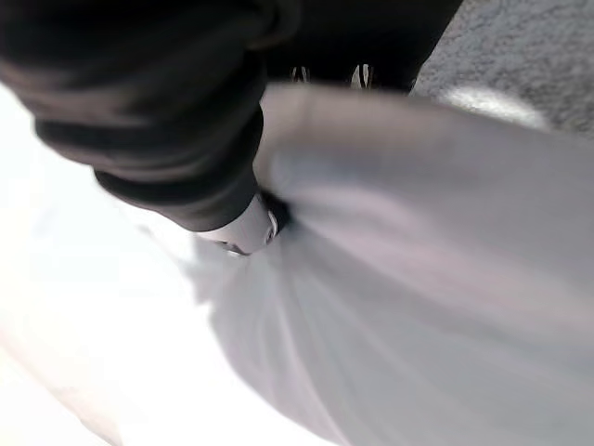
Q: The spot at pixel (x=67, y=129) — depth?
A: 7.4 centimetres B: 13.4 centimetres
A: B: 13.4 centimetres
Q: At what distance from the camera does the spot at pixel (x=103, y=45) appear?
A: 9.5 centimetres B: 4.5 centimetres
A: A: 9.5 centimetres
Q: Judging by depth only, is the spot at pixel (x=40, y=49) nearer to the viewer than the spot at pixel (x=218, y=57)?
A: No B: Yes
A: B: Yes
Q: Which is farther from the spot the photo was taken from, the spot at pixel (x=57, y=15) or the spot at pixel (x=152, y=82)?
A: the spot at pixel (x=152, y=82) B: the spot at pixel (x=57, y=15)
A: A: the spot at pixel (x=152, y=82)
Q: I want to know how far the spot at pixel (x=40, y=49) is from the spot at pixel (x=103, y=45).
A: 1.9 centimetres
